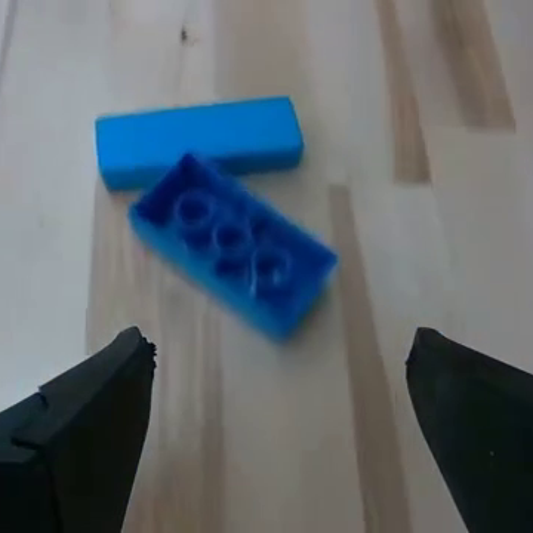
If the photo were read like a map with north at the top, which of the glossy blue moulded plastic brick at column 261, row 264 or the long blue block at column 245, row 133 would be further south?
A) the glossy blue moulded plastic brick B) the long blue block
A
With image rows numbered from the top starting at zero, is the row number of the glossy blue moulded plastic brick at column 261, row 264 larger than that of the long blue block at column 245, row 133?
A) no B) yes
B
